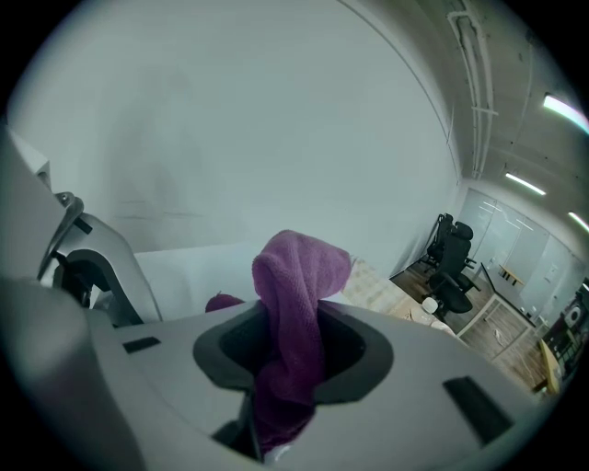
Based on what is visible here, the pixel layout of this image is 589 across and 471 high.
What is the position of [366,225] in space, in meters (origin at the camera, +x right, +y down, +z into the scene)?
(0.481, -0.055, 0.852)

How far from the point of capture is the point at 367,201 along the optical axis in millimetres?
750

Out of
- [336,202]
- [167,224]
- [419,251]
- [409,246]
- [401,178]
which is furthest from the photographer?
[419,251]

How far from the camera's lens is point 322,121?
1.436 ft

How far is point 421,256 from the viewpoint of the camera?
8.145 ft

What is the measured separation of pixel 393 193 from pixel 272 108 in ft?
3.086

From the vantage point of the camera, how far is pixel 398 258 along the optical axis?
4.968ft

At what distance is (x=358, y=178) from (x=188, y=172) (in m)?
0.719

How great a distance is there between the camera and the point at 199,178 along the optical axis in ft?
1.167

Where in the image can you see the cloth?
(300, 276)

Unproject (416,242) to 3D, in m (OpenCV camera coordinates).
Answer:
(1.879, 0.126, 1.719)

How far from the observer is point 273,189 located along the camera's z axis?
0.480 m

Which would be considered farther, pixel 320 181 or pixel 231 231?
pixel 320 181

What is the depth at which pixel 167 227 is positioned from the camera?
0.362 meters

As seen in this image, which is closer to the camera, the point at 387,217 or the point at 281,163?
the point at 281,163

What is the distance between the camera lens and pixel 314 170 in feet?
1.701

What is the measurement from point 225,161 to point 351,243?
79.8 centimetres

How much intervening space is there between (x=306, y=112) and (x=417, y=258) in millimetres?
3295
